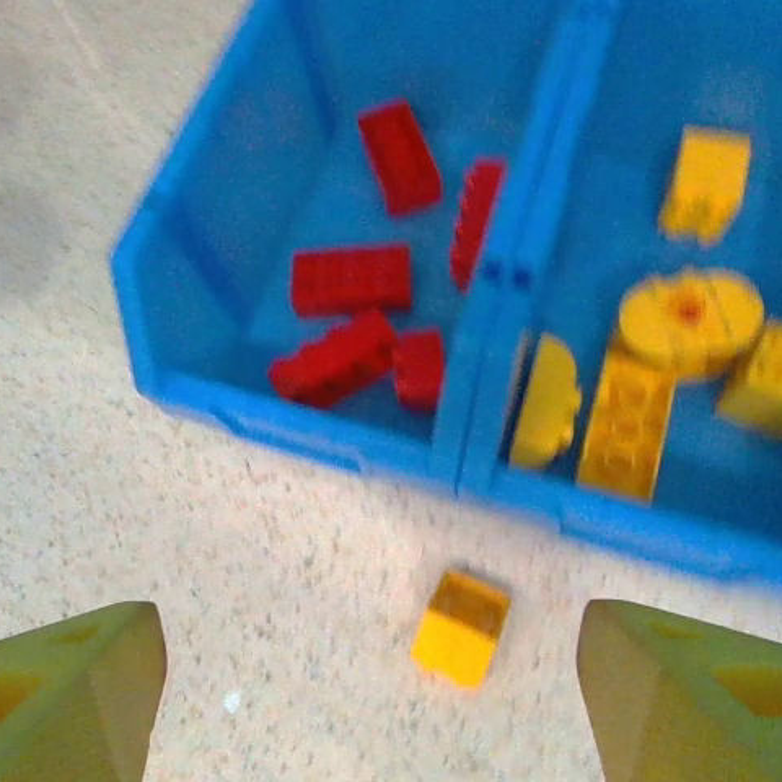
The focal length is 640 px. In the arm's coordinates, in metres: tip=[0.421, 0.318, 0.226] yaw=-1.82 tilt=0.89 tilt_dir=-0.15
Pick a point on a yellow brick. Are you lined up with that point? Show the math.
Yellow brick: pixel (460, 624)
Where the gripper would land if lowered straight down: (427, 666)
Error right in the image ~ 0.014 m
Error up in the image ~ 0.016 m
Image right, in the arm's axes = (cos(yaw), sin(yaw)) = (cos(-1.82), sin(-1.82)) = (-0.247, -0.969)
Image up, in the arm's axes = (-sin(yaw), cos(yaw)) = (0.969, -0.247)
Move = error right * image right + error up * image up = 0.014 * (-0.247, -0.969) + 0.016 * (0.969, -0.247) = (0.012, -0.018) m
New position = tip + move = (0.421, 0.318) + (0.012, -0.018) = (0.433, 0.300) m
Length of the move = sqrt(0.012**2 + (-0.018)**2) = 0.022 m
Lined up (within 0.02 m)? 0.022 >= 0.02, so no
